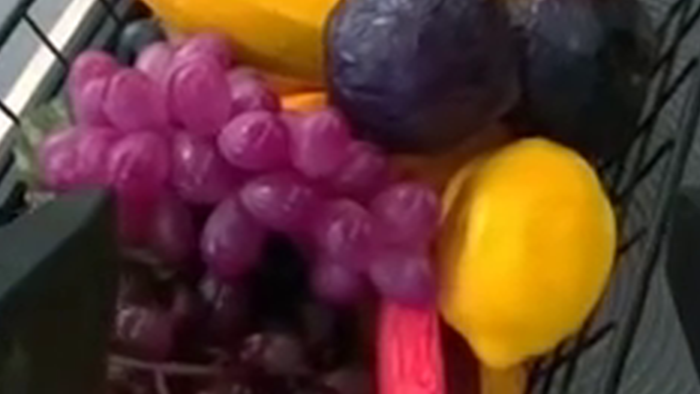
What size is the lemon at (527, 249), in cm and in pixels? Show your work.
Real size ~ 6.2 cm
Edge pixels: (527, 139), (527, 359)
Size in pixels = 359 - 139 = 220 px
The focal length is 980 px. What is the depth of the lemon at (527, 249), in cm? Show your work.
Depth = focal length * real size / size in pixels = 980 * 6.2 / 220 = 27.6 cm
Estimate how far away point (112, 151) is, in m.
0.28
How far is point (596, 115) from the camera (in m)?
0.30
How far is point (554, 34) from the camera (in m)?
0.31
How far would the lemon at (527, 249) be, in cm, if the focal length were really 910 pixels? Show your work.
Depth = focal length * real size / size in pixels = 910 * 6.2 / 220 = 25.6 cm
